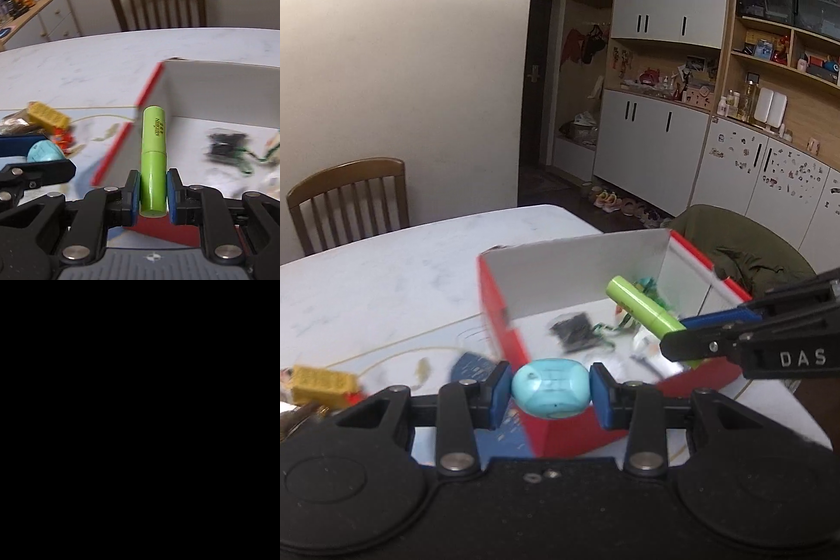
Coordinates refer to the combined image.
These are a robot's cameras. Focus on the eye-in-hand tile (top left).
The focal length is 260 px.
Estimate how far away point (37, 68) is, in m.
0.665
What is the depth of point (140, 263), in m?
0.053
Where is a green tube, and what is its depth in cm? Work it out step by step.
Position in the image: (154, 159)
Endpoints: (140, 161), (166, 162)
Apparent span = sqrt((166 - 140)^2 + (162 - 161)^2) = 26 px
Real span: about 1.4 cm
Distance = focal length * real span / apparent span = 260 * 1.4 / 26 = 14.0 cm
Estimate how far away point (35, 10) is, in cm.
105.1
